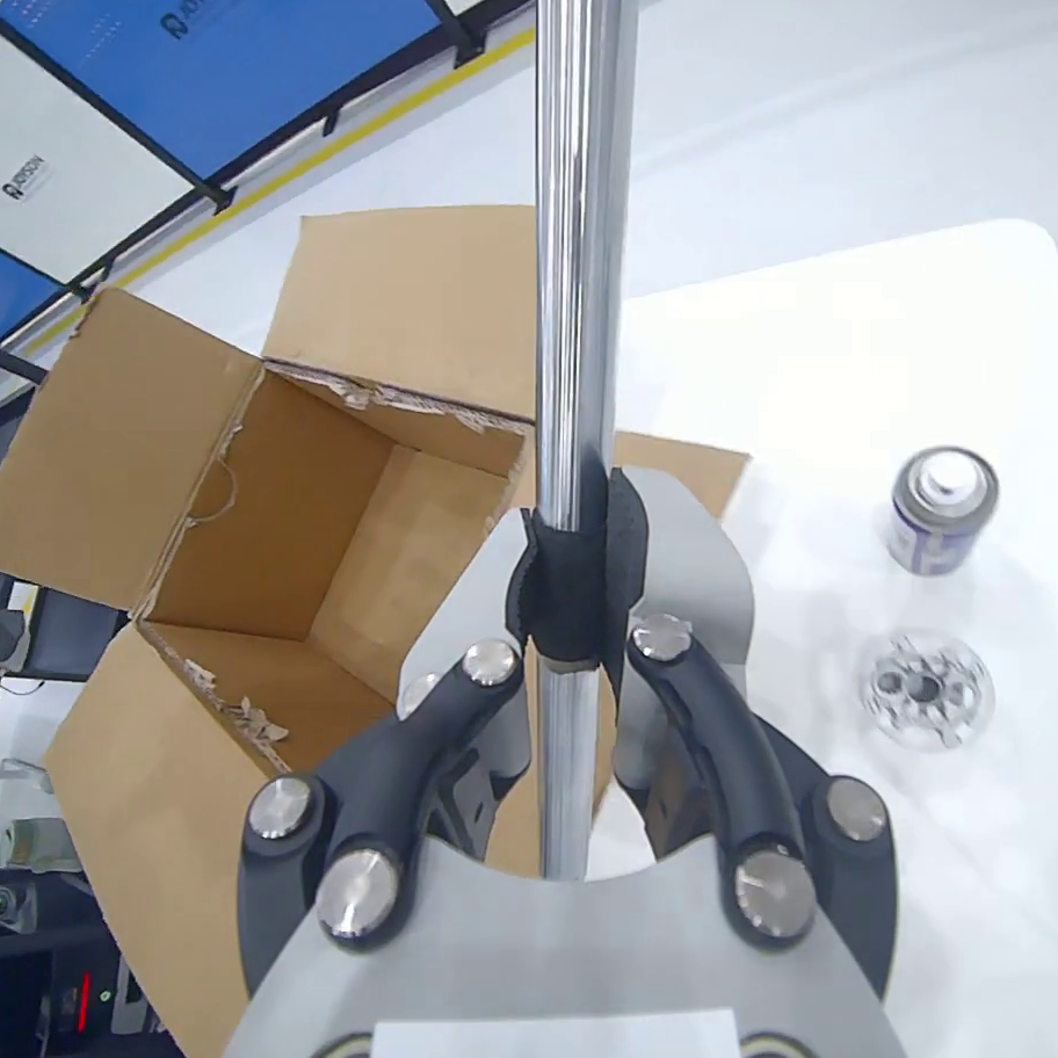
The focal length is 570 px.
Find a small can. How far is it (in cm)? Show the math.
Position in the image: (942, 487)
Endpoints: (894, 483), (978, 533)
Size in the image = √((978 - 894)² + (533 - 483)²) = 98 px
Actual size ≈ 4.4 cm
Depth = focal length · actual size / size in the image = 570 · 4.4 / 98 = 25.6 cm
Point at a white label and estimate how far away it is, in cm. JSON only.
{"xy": [649, 1053], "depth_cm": 5.1}
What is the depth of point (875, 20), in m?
1.31
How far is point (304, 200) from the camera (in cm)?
215.9
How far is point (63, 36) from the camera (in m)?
1.79
